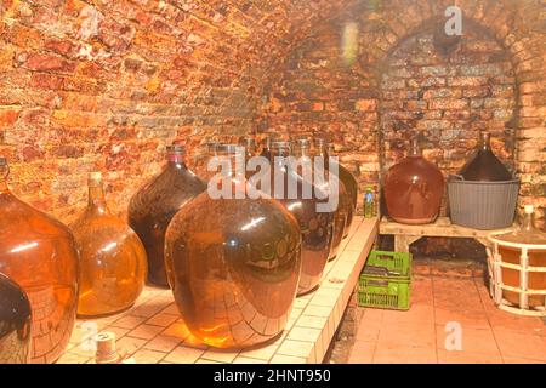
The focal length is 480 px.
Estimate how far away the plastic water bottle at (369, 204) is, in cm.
350.6
